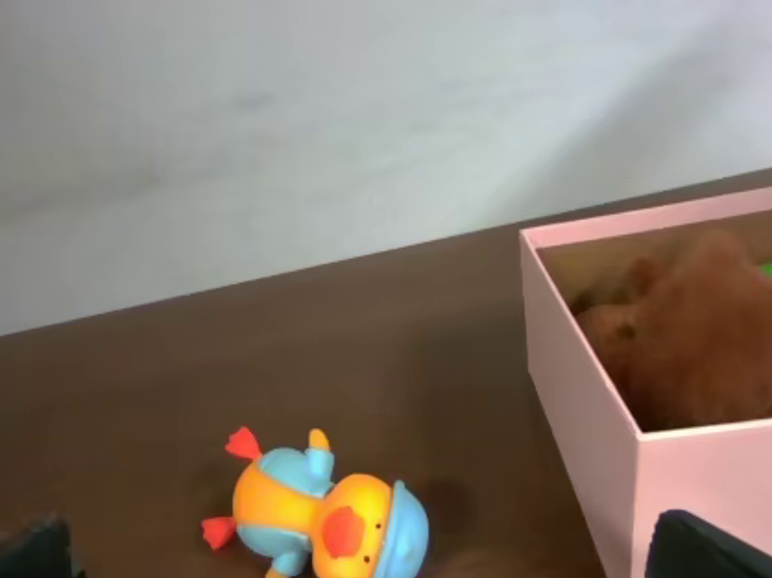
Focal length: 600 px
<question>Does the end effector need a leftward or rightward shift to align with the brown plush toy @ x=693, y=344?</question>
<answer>I'd say right.</answer>
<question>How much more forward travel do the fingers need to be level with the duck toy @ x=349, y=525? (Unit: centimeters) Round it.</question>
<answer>Approximately 13 cm.</answer>
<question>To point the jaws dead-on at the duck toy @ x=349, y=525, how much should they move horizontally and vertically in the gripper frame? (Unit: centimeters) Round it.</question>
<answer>The gripper should go 1 cm left and 12 cm down.</answer>
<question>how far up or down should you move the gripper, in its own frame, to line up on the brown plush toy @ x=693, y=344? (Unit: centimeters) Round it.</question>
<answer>You'd move 6 cm down.</answer>
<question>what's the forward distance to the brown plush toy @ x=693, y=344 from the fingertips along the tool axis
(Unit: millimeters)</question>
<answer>Looks like 183 mm.</answer>
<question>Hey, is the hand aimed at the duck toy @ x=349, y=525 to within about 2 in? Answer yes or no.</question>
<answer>No.</answer>
